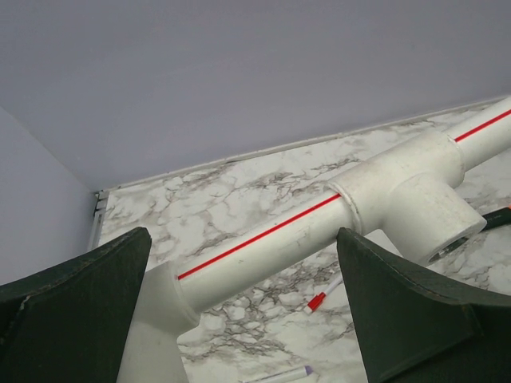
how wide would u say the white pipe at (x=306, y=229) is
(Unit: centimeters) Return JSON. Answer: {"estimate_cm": 2.2}
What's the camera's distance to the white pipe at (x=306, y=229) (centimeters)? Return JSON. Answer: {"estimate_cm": 14.4}
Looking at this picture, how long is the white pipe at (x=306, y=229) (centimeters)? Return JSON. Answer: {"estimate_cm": 8.4}
